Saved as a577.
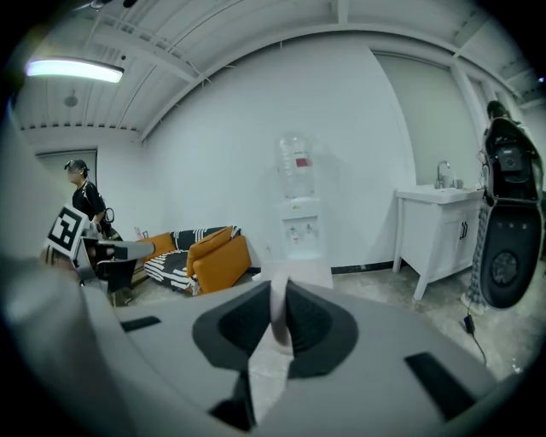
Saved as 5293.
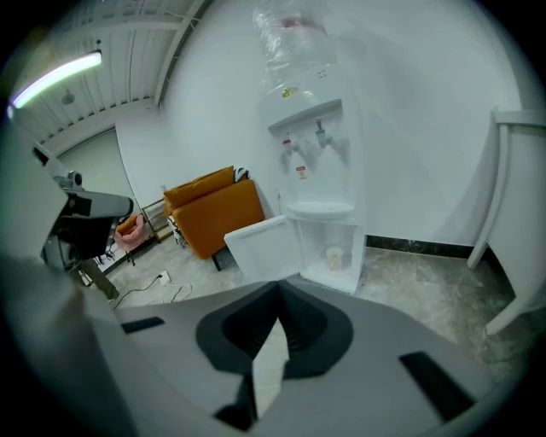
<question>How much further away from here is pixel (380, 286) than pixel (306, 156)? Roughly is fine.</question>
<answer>About 10 centimetres further away.</answer>
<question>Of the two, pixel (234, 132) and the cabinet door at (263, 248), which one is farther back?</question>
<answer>That's pixel (234, 132).</answer>
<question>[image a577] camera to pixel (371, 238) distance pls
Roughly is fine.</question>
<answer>Depth: 104 centimetres.</answer>
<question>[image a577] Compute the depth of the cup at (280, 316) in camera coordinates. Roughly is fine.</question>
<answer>The cup at (280, 316) sits about 10 centimetres away.</answer>
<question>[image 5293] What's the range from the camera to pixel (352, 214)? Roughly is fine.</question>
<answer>Around 35 centimetres.</answer>
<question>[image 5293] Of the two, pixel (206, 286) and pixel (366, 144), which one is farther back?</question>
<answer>It would be pixel (206, 286).</answer>
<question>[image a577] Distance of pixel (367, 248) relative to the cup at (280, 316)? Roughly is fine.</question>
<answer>Approximately 134 centimetres.</answer>
